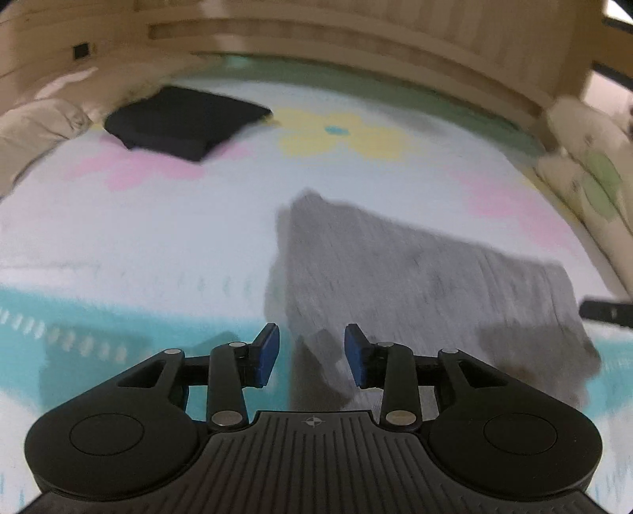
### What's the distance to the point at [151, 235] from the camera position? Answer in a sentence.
It's about 21 cm away.

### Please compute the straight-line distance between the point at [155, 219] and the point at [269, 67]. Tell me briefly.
approx 56 cm

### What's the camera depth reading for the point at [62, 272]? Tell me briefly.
Somewhere near 17 cm.

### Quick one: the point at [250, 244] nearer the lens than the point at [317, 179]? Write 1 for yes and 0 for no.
1

